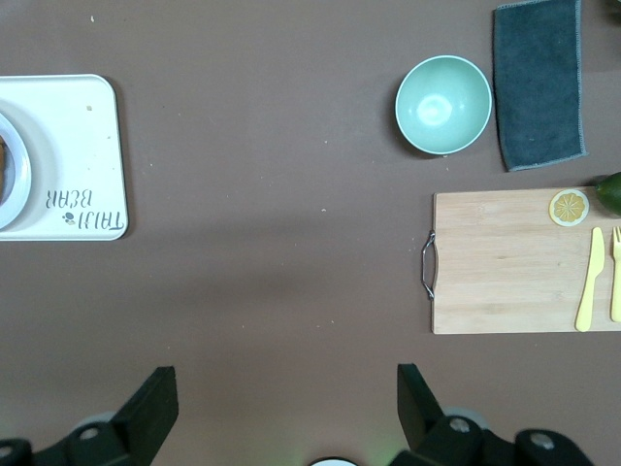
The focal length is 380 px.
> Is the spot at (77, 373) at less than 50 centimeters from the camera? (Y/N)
N
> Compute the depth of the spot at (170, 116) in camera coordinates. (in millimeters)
595 millimeters
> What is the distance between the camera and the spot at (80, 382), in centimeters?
69.3 centimeters
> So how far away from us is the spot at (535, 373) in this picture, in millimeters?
640 millimeters
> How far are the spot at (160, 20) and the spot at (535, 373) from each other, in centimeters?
83.9 centimeters
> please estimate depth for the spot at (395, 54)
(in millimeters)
560 millimeters
